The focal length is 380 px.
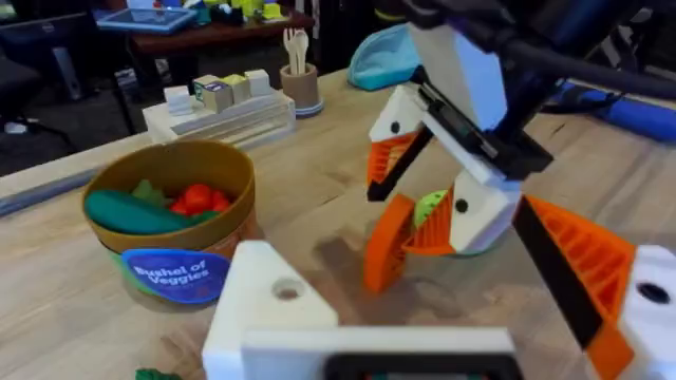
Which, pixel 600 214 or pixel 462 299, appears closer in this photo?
pixel 462 299

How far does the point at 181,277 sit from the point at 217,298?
5.5 centimetres

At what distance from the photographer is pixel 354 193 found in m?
0.474

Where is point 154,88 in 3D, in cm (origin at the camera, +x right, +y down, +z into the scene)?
(-121.6, -71.4, 259.4)

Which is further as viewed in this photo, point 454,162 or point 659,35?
point 659,35

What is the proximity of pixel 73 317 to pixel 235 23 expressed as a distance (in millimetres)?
1376

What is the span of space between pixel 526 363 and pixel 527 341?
0.021 meters

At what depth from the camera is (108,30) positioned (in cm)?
136.1

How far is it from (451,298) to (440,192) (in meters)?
0.135

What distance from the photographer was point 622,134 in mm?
597

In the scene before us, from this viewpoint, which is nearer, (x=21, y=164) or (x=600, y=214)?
(x=600, y=214)

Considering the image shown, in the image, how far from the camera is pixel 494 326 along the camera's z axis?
32.8cm

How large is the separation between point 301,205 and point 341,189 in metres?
0.057

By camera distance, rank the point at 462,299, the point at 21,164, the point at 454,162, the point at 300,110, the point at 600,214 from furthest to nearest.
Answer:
the point at 21,164
the point at 300,110
the point at 454,162
the point at 600,214
the point at 462,299

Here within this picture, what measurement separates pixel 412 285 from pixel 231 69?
271.5 cm

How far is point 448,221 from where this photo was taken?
0.276m

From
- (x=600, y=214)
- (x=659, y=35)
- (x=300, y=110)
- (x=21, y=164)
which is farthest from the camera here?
(x=21, y=164)

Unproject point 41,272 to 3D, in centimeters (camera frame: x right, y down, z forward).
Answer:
(-28.4, 7.6, 37.2)

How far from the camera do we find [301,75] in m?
0.603

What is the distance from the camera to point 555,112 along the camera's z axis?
0.648 m

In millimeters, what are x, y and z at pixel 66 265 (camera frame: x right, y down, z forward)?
(-265, 71, 379)

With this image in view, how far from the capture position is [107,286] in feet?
1.176

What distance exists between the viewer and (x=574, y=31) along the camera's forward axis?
0.189 meters
